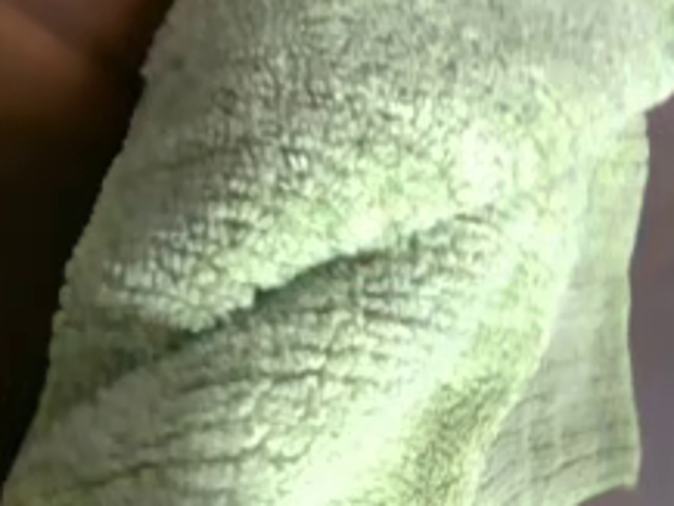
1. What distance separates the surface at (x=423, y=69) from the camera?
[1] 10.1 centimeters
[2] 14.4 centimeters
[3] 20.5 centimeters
[2] 14.4 centimeters
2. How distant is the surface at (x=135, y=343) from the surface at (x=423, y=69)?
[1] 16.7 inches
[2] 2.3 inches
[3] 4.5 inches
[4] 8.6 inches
[2] 2.3 inches
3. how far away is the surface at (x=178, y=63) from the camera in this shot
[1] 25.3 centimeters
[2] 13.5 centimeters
[2] 13.5 centimeters
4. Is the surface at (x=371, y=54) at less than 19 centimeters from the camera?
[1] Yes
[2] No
[1] Yes
